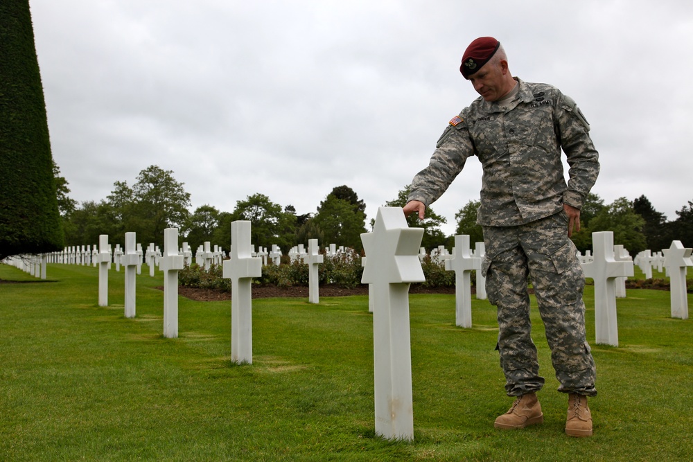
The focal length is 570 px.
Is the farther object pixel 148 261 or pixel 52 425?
pixel 148 261

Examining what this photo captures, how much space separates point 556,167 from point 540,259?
615 millimetres

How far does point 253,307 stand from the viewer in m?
12.4

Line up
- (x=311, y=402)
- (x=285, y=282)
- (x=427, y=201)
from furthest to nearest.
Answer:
(x=285, y=282)
(x=311, y=402)
(x=427, y=201)

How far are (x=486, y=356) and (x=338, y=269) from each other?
12615 millimetres

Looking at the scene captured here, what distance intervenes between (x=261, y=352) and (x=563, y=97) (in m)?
4.39

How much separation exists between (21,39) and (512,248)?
21087 mm

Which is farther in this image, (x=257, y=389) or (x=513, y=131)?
(x=257, y=389)

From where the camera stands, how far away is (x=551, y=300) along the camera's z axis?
11.5 feet

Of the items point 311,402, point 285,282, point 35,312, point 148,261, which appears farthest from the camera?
point 148,261

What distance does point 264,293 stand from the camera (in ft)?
53.2

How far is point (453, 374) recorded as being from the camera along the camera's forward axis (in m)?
5.27

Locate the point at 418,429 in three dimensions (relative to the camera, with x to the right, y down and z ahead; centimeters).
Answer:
(44, 120, 346)

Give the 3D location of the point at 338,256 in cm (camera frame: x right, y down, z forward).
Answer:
(-28, 90, 1995)

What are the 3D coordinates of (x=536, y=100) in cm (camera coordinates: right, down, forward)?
(123, -84, 367)

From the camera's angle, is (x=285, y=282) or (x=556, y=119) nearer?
(x=556, y=119)

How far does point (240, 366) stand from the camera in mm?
5641

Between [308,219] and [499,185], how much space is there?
68.0 meters

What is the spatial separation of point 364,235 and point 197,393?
83.2 inches

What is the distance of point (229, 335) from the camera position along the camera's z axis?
315 inches

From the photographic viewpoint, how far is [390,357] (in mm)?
3152

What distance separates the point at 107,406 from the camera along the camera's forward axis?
4086 mm

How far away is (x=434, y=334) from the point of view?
8.19 metres
